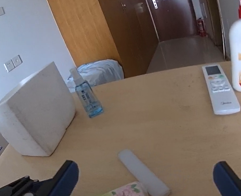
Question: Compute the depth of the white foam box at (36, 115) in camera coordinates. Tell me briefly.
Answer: About 321mm.

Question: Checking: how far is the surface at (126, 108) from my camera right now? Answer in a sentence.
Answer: Its depth is about 371mm.

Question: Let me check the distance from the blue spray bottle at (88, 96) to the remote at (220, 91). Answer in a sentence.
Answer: It comes to 284mm.

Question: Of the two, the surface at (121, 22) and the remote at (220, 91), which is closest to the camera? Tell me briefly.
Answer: Going with the remote at (220, 91).

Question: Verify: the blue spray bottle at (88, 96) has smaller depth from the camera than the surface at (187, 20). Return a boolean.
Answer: true

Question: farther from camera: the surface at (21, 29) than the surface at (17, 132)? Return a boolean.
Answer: true

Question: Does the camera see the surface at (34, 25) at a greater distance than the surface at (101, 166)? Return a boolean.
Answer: true

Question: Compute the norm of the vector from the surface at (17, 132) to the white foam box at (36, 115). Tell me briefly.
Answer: roughly 65mm

